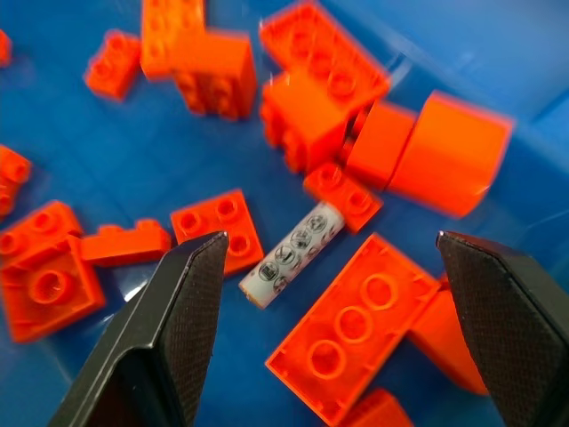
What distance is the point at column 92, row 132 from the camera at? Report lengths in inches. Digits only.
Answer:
6.3
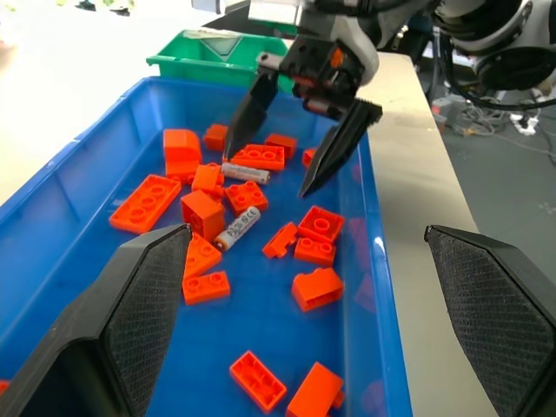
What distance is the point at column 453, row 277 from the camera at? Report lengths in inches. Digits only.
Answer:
3.4
